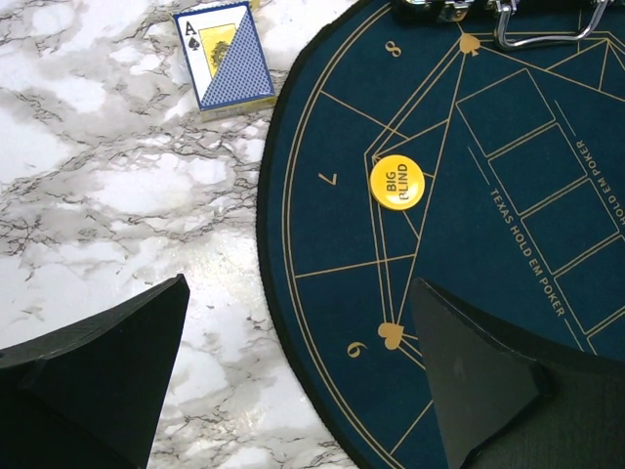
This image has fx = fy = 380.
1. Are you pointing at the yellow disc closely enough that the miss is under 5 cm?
No
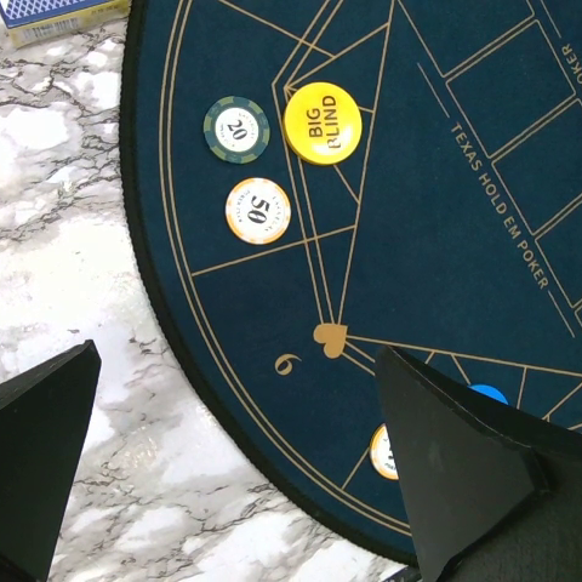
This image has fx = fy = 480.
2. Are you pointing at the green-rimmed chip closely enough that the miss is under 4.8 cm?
Yes
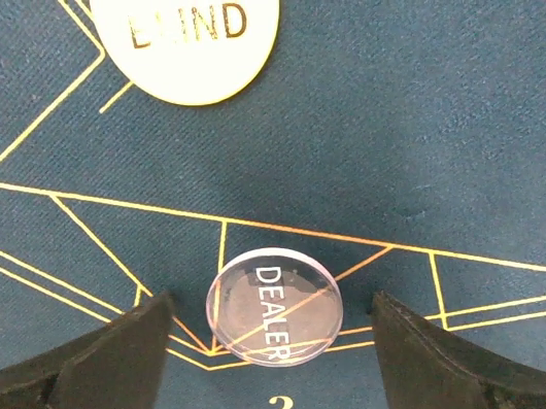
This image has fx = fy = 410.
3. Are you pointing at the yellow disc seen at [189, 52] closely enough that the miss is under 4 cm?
No
